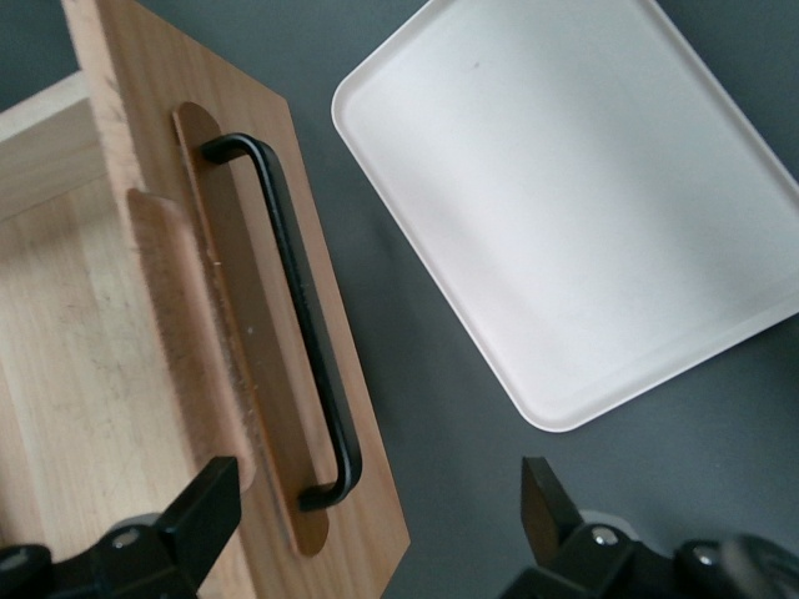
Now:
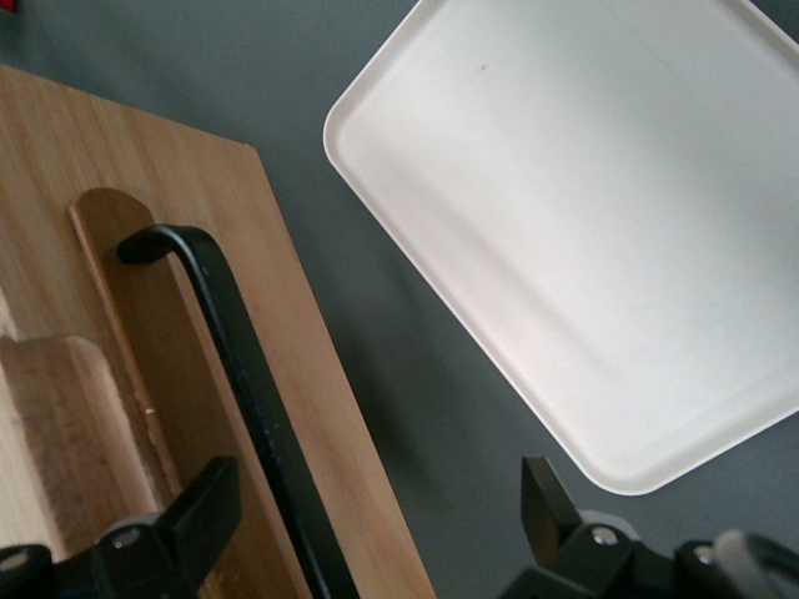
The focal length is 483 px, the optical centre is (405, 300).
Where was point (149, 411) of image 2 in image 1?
[216, 263]
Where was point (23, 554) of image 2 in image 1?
on the gripper
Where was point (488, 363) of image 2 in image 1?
[451, 316]
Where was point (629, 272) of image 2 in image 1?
[575, 249]
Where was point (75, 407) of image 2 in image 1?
[168, 250]
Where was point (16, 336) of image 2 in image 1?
[143, 189]
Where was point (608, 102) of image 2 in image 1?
[574, 107]
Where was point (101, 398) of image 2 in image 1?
[184, 249]
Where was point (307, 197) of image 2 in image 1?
[310, 156]
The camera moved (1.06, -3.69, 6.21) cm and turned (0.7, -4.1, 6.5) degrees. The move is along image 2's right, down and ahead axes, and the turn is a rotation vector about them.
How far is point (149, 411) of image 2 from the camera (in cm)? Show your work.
Match in image 1: (216, 263)
Lens distortion: small
With the camera's turn undone = (216, 263) rotated by (-0.7, 4.1, -6.5) degrees = (252, 289)
Shift in y = 289 - 411 = -122 px
Pixels from centre = 289 - 300 = -11 px
Depth = (focal length * move down - pixels from centre * move ahead) / shift = (483 * (-3.69) - (-11) * 6.21) / (-122) = (-1782.27 - (-68.31)) / (-122) = -1713.96 / (-122) = 14.0 cm
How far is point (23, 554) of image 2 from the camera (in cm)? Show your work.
Match in image 1: it moves with the camera, so can't triangulate
Depth: about 9.2 cm
